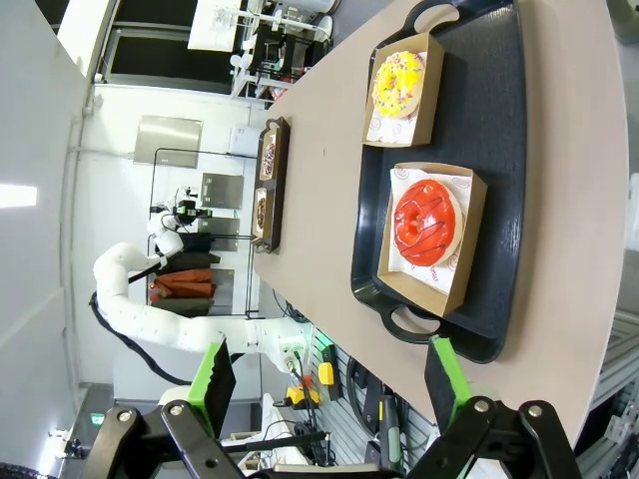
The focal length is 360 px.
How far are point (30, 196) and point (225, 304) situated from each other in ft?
9.022

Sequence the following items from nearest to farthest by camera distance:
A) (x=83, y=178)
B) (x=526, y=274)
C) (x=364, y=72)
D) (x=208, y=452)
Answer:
1. (x=208, y=452)
2. (x=526, y=274)
3. (x=364, y=72)
4. (x=83, y=178)

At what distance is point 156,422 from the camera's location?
0.089 metres

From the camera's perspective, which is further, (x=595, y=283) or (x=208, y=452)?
(x=595, y=283)

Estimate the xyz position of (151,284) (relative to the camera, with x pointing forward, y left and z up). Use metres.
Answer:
(4.158, 2.118, -0.470)

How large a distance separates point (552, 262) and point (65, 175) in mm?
4429

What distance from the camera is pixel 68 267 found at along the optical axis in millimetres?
3601

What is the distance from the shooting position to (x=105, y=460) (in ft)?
0.221

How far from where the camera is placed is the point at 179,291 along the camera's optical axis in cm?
417.5

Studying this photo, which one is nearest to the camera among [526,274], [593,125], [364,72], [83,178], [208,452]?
[208,452]

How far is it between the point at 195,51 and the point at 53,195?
241.9 cm

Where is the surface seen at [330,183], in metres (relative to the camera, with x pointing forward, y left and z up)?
(0.695, -0.019, 0.125)

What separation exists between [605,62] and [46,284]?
13.788 feet

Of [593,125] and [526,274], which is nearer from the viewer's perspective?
[593,125]

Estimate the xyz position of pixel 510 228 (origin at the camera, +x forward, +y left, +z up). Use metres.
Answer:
(0.305, -0.177, 0.018)

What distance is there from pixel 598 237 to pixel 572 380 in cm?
11.7

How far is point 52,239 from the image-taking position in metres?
3.125

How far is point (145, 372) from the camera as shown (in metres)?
4.156

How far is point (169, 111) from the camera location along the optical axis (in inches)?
153.71

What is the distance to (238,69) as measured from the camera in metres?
3.062

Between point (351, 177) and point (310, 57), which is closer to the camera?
point (351, 177)

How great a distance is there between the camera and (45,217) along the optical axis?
288.6 cm

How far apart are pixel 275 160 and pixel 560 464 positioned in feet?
3.149
